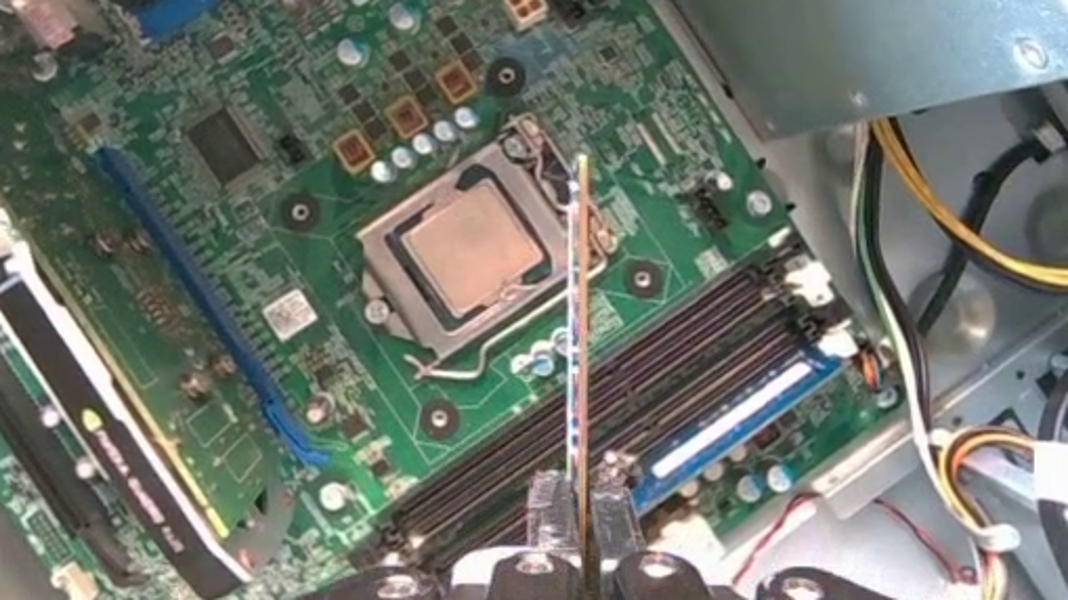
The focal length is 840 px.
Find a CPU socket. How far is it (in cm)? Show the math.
Location: (468, 256)
Edges: (431, 183), (526, 316)
Span in the image = √((526 − 431)² + (316 − 183)²) = 163 px
Real span ≈ 4.9 cm
Depth = focal length × real span / span in the image = 840 × 4.9 / 163 = 25.3 cm
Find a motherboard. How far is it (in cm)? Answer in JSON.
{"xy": [217, 267], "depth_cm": 24.9}
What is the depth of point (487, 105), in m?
0.26
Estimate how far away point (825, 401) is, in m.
0.26
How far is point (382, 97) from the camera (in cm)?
25.3
